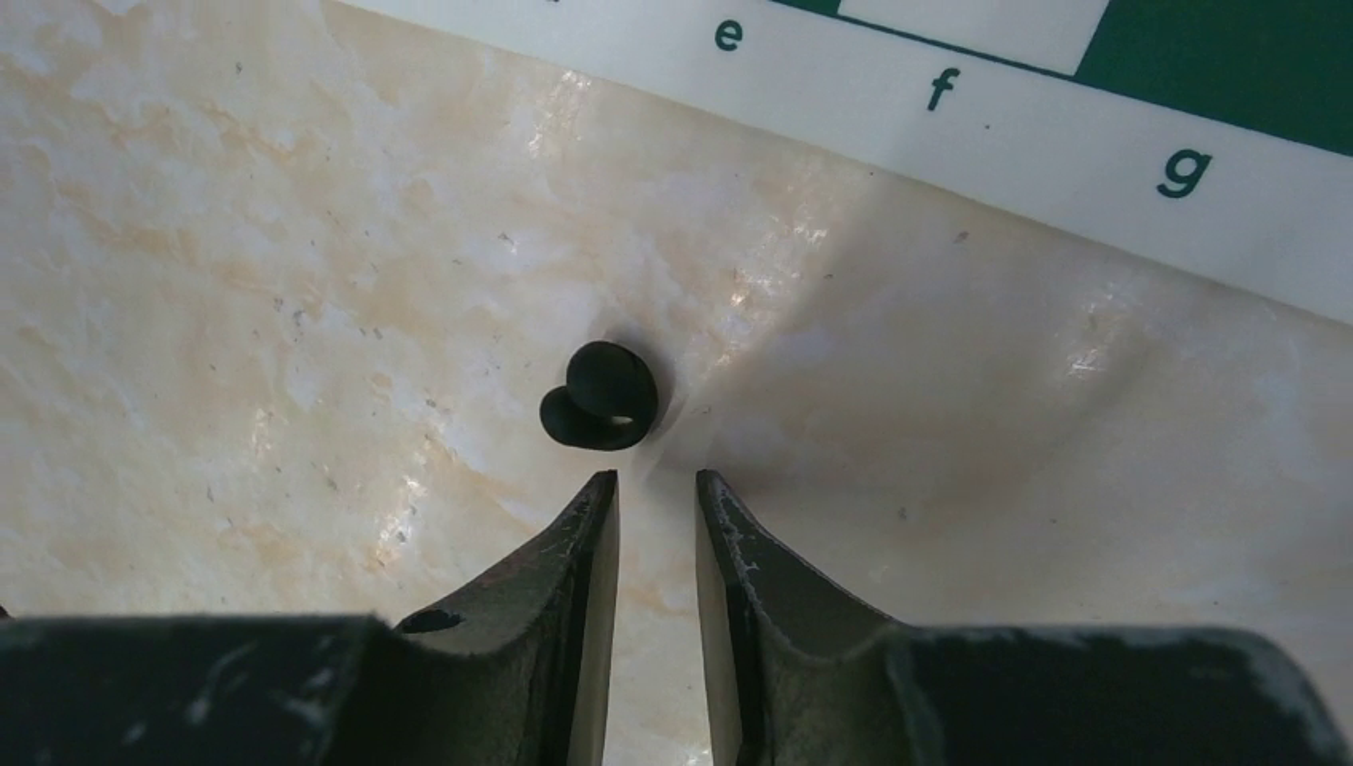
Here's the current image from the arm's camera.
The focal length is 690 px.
1. Can you estimate how wide the black earbud at (599, 414) actually is (centimetres)? Number only.
2.1
2. How far away from the viewer does the black earbud at (599, 414) sit (centimetres)? Number only.
14.4
